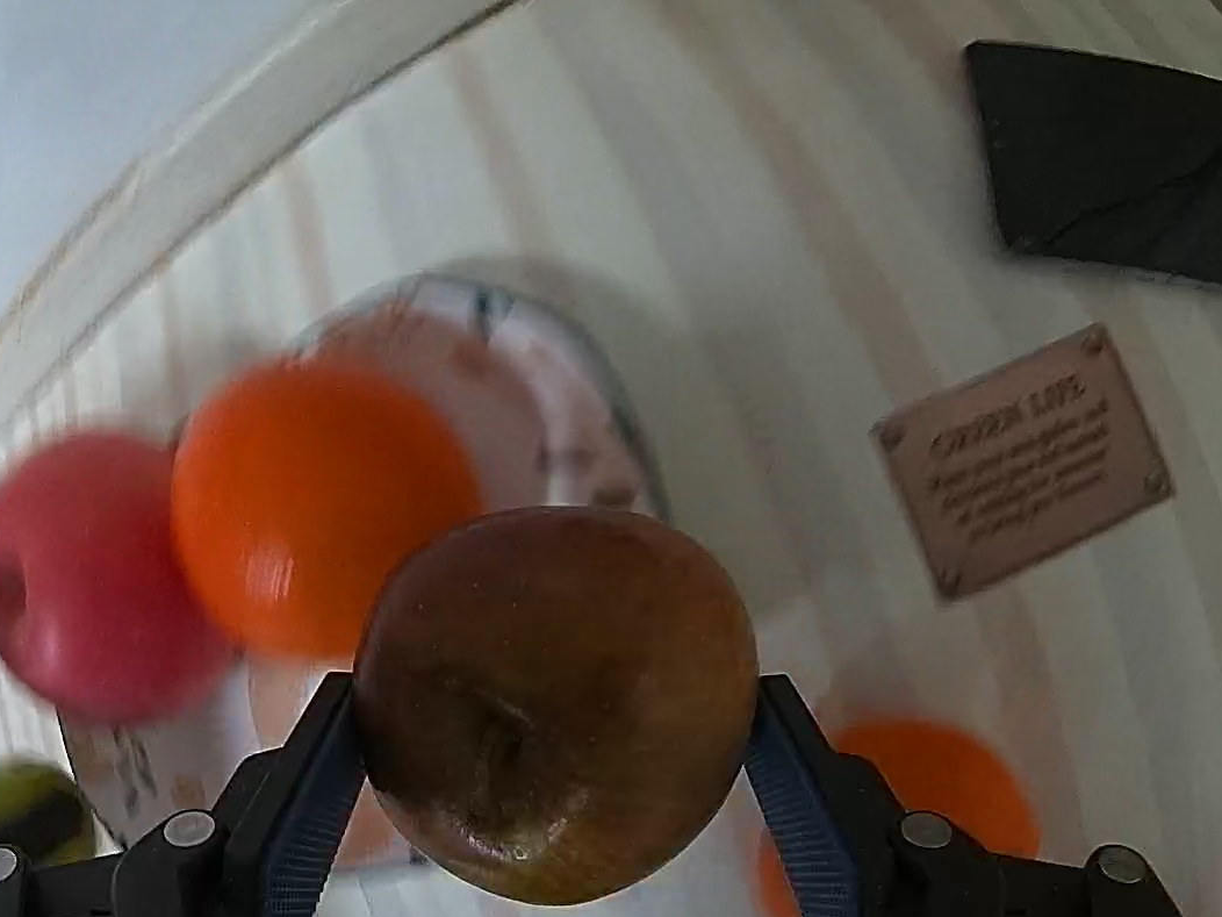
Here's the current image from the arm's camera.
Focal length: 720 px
To move the brown russet apple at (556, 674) onto the spot of the orange at (311, 474) by the shortest path, which way does it go in the image, right or left?
Answer: left
In the camera image, which way should you move to go from the brown russet apple toward the orange at (311, 474), left or right?
Answer: left
